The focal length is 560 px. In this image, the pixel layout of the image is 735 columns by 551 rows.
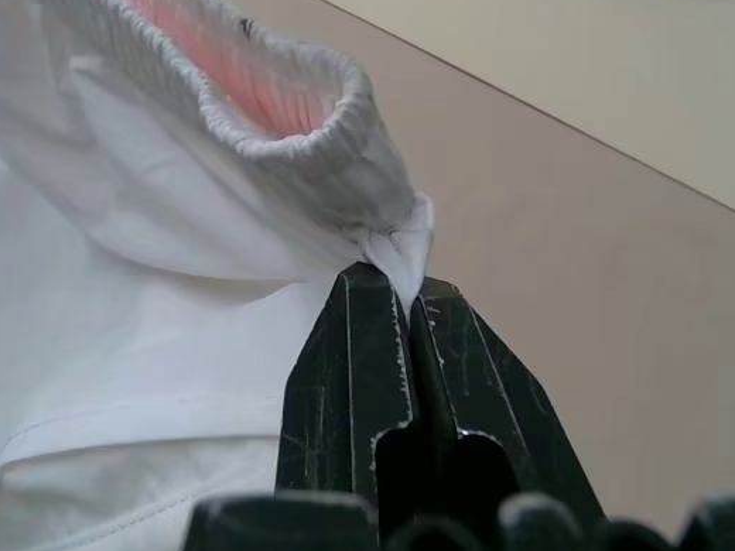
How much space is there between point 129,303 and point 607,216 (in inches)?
7.96

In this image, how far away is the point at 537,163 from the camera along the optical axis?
270 mm

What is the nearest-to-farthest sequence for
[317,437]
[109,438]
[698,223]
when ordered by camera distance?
[317,437]
[109,438]
[698,223]

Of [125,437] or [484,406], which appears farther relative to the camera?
[125,437]

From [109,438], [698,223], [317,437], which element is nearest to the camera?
[317,437]

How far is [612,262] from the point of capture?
0.24m

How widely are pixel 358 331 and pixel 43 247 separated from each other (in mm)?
174

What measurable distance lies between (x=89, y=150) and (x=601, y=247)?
202mm

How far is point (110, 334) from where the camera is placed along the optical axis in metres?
0.18

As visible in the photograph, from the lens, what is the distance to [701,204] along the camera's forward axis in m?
0.26

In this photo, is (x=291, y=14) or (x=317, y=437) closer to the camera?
(x=317, y=437)

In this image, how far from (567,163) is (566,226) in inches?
1.64

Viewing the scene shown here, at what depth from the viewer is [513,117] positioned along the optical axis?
288 millimetres

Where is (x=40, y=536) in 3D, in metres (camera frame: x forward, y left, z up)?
(0.151, 0.089, -0.071)

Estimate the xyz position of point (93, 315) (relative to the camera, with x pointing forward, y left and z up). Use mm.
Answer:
(187, 93, -14)

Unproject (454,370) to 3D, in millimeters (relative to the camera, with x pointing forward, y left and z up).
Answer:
(67, -10, -11)

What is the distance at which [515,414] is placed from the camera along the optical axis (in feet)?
0.21

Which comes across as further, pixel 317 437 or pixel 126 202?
pixel 126 202

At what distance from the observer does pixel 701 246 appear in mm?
245

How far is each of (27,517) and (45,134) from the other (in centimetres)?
11.5

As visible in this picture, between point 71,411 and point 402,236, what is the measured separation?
0.434ft

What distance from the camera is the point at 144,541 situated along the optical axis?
14.8cm

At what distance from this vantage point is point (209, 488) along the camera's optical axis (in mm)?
153
